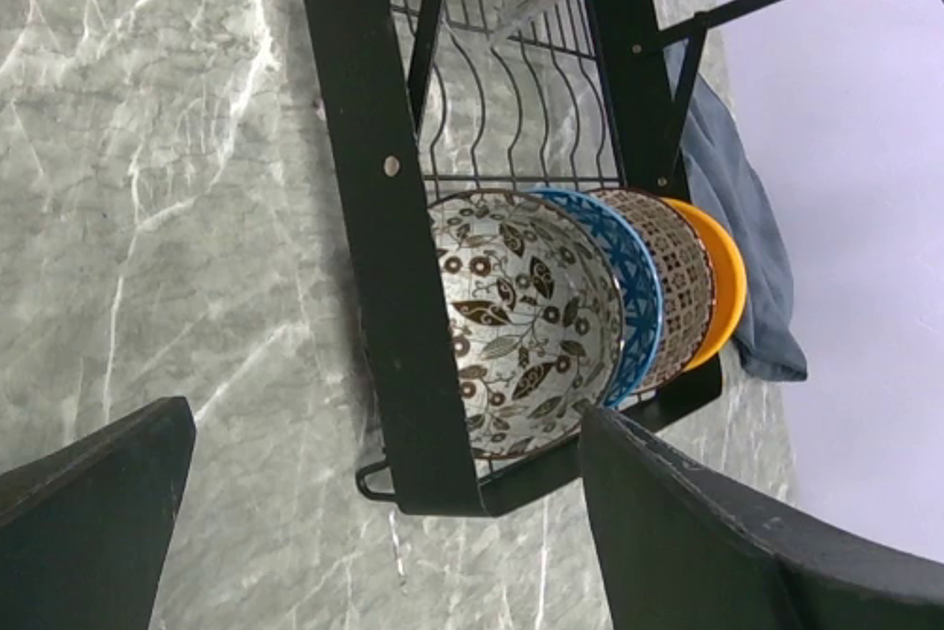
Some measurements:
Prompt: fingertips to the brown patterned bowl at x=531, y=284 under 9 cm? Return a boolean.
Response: False

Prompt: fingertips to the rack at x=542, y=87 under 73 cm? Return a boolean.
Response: True

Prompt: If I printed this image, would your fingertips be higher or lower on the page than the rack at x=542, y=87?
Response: Lower

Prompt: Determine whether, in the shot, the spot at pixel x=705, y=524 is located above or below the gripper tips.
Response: Below

